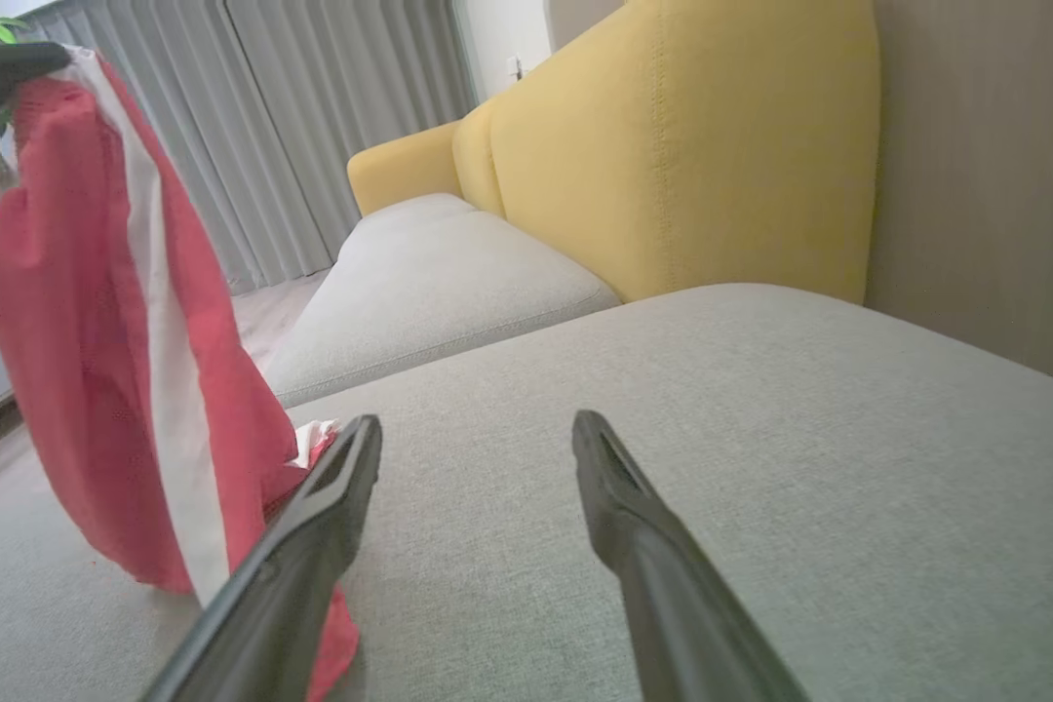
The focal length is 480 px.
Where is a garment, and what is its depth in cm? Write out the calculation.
Pixel: (160, 427)
Edges: (11, 382), (225, 286)
Size in the image = √((225 - 11)² + (382 - 286)²) = 235 px
Actual size ≈ 9.6 cm
Distance from the camera = focal length × actual size / size in the image = 480 × 9.6 / 235 = 19.6 cm
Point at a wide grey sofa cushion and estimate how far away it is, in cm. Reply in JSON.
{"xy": [446, 284], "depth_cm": 79.6}
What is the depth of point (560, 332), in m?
0.475
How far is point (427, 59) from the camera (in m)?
3.262
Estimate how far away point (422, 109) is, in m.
3.383
